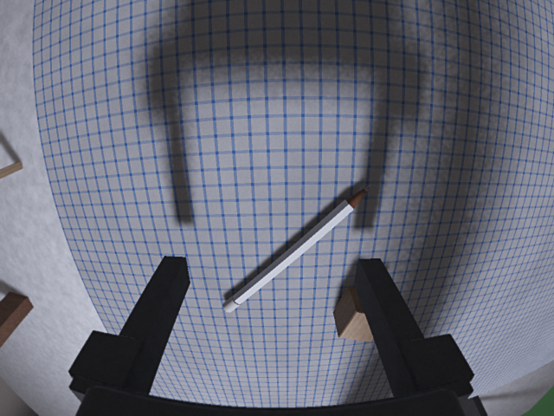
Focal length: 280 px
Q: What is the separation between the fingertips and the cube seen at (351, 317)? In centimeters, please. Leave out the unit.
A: 5.7
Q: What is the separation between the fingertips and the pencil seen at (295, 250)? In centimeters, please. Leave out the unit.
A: 2.0
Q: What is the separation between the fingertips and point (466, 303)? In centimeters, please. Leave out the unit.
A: 17.0
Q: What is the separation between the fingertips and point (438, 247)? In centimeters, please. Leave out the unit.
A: 11.1
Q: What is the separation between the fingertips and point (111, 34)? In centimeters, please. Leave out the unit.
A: 15.6
